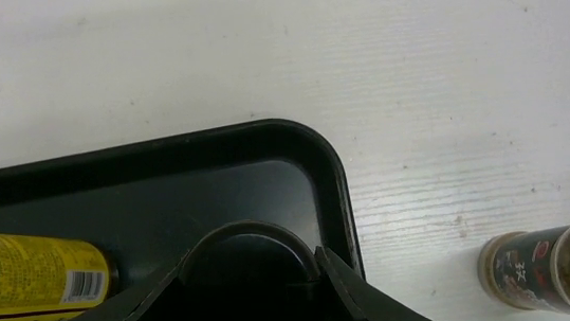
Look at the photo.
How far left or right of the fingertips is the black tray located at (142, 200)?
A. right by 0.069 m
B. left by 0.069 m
B
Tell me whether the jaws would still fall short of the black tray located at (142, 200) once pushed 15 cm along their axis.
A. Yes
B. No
B
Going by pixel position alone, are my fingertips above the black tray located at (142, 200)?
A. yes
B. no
B
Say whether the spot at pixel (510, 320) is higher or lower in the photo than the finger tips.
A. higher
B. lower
B
